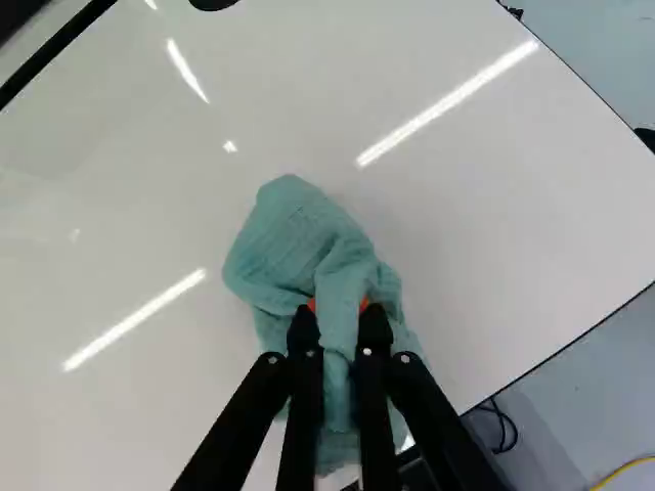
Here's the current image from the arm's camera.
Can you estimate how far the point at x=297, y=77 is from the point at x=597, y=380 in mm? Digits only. 1249
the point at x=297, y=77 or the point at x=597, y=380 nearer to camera point at x=297, y=77
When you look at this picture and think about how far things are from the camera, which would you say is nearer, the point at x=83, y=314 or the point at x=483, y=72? point at x=483, y=72
